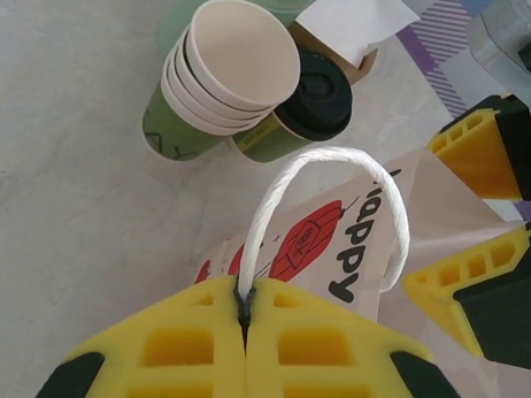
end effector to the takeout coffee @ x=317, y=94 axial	29.4 cm
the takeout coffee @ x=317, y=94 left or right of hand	right
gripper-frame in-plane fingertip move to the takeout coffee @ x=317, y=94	6.4 cm right, 6.8 cm down
